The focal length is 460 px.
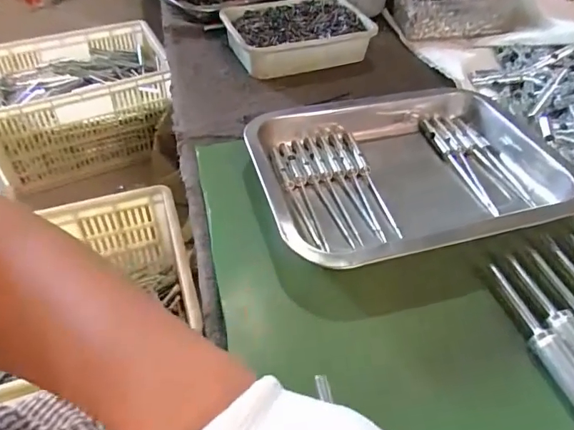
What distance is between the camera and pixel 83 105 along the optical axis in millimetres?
1058

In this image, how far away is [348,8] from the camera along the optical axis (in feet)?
1.924

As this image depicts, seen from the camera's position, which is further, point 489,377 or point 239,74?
point 239,74

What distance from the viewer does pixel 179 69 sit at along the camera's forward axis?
57.3 cm

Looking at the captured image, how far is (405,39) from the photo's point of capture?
59.7cm

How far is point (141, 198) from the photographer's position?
2.757 feet

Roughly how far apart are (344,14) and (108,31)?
0.868 m

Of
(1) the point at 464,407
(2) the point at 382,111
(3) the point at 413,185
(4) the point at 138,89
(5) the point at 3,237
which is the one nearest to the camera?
(5) the point at 3,237

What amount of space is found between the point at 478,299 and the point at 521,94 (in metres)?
0.284

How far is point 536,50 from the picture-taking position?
1.751 feet

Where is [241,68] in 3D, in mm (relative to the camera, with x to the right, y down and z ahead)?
(-57, -185, 565)

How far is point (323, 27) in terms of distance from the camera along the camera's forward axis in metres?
0.562

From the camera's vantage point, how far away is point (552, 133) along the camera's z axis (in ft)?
1.508

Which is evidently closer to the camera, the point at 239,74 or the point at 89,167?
the point at 239,74

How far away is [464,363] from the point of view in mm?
326

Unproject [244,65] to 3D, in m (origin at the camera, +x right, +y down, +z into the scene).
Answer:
(-0.051, -0.180, 0.541)

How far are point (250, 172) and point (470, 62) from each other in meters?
0.331

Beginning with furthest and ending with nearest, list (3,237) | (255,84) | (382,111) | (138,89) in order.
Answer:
(138,89), (255,84), (382,111), (3,237)

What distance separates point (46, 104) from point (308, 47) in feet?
2.421

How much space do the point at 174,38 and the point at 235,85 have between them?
0.442 feet

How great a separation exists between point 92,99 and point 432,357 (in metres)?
0.981

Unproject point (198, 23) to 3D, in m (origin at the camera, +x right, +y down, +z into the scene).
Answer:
(-0.120, -0.259, 0.604)

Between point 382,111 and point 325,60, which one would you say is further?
point 325,60
